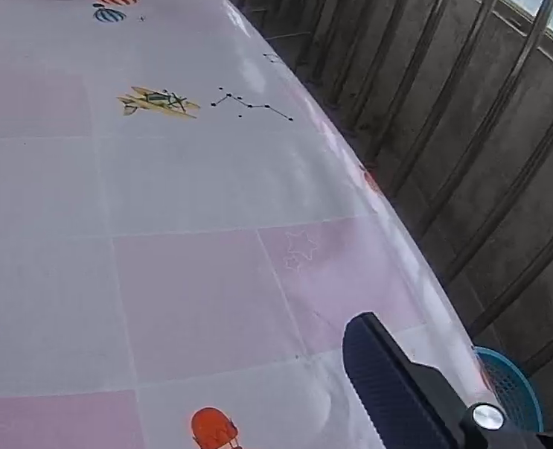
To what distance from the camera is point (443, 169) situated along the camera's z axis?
109.7 centimetres

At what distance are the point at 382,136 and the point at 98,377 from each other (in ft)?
3.86

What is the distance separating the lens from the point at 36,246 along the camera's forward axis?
0.24m

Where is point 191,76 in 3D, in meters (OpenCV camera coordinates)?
(-0.077, -0.141, 0.420)

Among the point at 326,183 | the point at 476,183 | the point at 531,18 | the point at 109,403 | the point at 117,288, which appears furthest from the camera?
the point at 476,183

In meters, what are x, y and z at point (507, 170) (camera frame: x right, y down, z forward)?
(0.520, -0.105, 0.930)

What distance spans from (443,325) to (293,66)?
52.97 inches

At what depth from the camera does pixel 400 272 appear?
1.068ft

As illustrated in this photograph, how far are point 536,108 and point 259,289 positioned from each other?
0.85m

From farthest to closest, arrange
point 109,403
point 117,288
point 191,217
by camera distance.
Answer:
point 191,217 > point 117,288 > point 109,403

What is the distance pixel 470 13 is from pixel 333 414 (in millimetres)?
1015

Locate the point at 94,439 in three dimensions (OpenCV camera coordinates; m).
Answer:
(-0.075, 0.099, 0.180)

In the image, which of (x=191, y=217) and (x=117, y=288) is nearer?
(x=117, y=288)

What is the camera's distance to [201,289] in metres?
0.26

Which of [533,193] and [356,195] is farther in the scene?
[533,193]

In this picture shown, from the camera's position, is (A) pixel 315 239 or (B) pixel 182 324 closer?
(B) pixel 182 324

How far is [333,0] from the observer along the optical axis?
1458 mm

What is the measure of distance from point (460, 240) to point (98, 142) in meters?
0.95

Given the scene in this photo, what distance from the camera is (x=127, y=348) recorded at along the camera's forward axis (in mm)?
217

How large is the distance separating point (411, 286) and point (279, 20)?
1.54 m

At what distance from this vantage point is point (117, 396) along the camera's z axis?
0.20 metres

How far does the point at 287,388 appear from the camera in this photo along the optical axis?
9.24 inches

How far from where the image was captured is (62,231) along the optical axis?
0.819ft
